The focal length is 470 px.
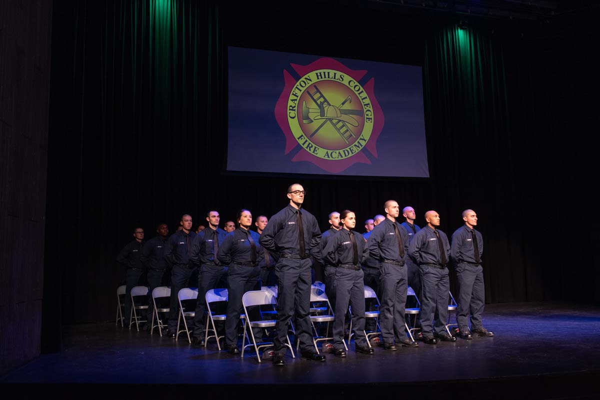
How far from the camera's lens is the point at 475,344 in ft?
19.3

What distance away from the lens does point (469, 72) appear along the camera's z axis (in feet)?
38.3

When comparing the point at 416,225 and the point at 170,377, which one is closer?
the point at 170,377

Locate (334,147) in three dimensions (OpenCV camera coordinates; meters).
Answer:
(0.71, -1.08, 9.68)

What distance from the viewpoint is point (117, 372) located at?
4645mm

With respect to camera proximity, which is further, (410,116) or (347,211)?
(410,116)

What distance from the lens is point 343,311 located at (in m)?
5.53

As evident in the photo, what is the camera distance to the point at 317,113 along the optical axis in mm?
9680

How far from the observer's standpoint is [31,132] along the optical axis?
17.7ft

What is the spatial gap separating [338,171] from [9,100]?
610cm

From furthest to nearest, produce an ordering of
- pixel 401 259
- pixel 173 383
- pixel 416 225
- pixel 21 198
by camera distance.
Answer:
pixel 416 225
pixel 401 259
pixel 21 198
pixel 173 383

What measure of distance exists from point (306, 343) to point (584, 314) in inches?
253

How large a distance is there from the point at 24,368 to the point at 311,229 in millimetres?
3298

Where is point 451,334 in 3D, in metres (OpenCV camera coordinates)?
(2.09, 1.86, 6.53)

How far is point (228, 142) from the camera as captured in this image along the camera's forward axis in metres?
9.11

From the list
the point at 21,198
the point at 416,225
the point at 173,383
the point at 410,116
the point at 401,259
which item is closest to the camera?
the point at 173,383

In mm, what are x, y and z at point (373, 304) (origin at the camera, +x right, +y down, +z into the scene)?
(1166, 1671, 7531)

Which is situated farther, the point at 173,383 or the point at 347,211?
the point at 347,211

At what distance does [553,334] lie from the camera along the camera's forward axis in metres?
6.48

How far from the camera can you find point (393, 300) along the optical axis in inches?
233

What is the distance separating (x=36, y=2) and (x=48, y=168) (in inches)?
77.2

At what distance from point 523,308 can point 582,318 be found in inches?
74.4

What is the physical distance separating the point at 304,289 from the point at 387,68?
6.93 m
